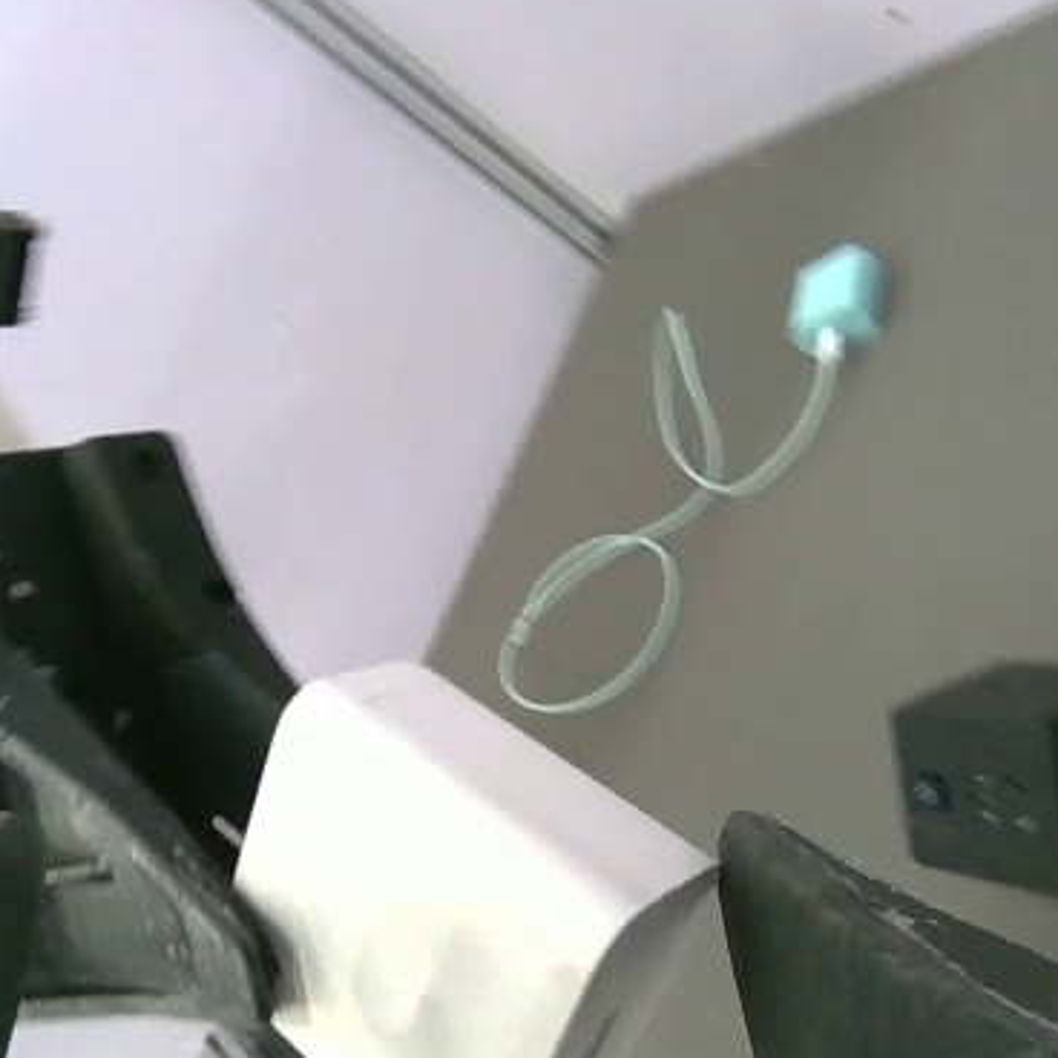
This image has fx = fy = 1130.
Which one would be bigger if you held them side by side, the cube at (1036, 780) or the small teal cube-shaped plug at (840, 297)?
The cube.

Is the cube at (1036, 780) at a smaller or larger distance from the camera than the small teal cube-shaped plug at (840, 297)? Say closer or farther.
Closer.

On the screen, to get to the small teal cube-shaped plug at (840, 297), which vertical direction does the cube at (1036, 780) need to take?
Up.

right or left: to end up in the horizontal centre of the frame, which way does the cube at (1036, 780) move?
Left.

